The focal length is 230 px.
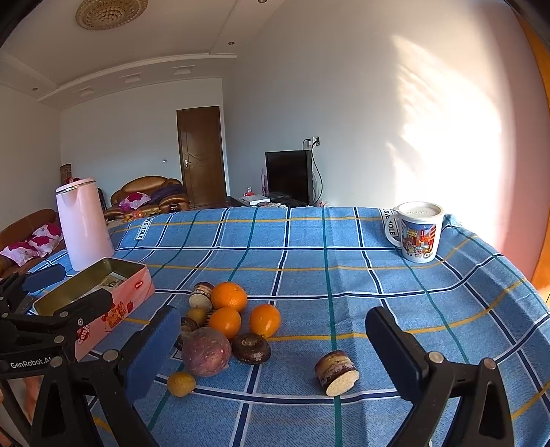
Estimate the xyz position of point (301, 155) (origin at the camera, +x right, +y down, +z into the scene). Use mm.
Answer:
(204, -529, 1676)

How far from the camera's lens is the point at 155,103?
11.307 ft

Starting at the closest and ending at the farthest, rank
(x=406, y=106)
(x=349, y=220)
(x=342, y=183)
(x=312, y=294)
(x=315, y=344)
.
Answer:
(x=315, y=344) → (x=312, y=294) → (x=349, y=220) → (x=406, y=106) → (x=342, y=183)

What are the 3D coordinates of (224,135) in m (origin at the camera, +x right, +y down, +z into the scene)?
(-1.030, -1.816, 4.281)

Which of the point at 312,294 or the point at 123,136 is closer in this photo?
the point at 312,294

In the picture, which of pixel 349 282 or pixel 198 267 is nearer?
pixel 349 282

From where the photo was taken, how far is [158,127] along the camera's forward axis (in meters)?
3.614

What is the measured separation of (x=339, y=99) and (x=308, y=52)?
0.630 meters

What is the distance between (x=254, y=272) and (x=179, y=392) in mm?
241

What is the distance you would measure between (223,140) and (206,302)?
4563mm

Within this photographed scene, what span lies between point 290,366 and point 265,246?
287 mm

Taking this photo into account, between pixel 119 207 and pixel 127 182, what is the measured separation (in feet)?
2.933

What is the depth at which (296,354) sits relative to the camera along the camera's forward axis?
200 millimetres

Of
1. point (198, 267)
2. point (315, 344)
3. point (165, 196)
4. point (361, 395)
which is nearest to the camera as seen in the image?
point (361, 395)

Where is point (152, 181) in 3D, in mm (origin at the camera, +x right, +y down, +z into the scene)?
(-2148, -776, 3486)

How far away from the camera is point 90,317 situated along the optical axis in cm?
10.1

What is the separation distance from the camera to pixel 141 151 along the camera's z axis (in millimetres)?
3558

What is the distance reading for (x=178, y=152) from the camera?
3938 mm

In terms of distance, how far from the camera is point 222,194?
4596mm

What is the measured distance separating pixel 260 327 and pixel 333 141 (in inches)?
62.47

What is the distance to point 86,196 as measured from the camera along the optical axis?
38.8 cm

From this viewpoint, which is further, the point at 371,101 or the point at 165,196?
the point at 165,196

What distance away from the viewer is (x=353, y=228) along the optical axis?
45.9 centimetres
